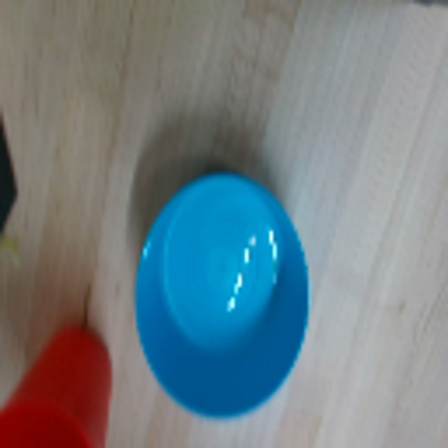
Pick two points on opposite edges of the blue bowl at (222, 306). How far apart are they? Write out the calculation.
Physical span ~ 11.5 cm
Edge pixels: (138, 295), (306, 295)
Span in the image = 306 - 138 = 168 px
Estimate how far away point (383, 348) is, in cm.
34.2
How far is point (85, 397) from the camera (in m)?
0.278
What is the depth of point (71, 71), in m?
0.291
